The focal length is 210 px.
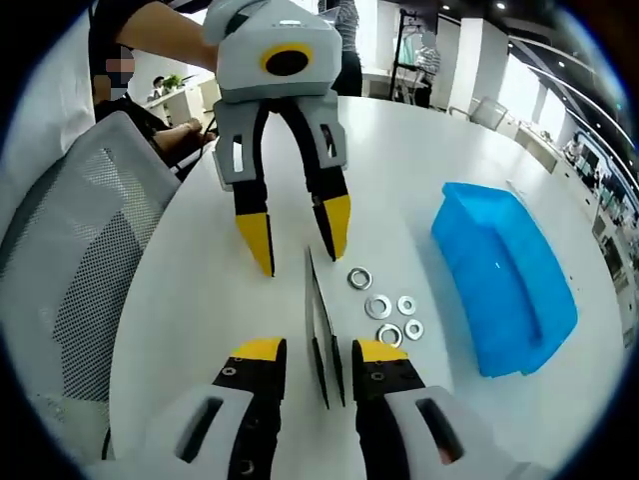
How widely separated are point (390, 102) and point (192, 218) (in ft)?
2.193

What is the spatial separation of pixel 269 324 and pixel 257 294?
25mm

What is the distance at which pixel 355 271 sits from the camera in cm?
16.0

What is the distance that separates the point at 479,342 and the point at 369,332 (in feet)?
0.296

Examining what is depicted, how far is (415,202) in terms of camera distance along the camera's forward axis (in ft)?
0.718

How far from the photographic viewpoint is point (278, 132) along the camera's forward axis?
1.098ft

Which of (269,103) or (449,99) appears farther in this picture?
(449,99)

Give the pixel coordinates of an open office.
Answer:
(479, 70)

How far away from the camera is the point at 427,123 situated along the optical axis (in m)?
0.435

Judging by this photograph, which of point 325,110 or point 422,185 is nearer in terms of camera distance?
point 325,110

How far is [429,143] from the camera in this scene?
338mm

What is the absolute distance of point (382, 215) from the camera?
202mm

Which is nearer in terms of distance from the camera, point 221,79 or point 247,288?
point 221,79

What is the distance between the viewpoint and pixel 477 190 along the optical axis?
6.33 inches

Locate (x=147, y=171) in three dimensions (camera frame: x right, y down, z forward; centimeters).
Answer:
(-22.2, -9.4, 19.0)

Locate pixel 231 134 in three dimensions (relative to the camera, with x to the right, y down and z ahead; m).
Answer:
(-0.059, -0.072, 0.116)

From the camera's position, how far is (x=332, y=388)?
108mm

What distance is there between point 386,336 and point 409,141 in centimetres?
34.6
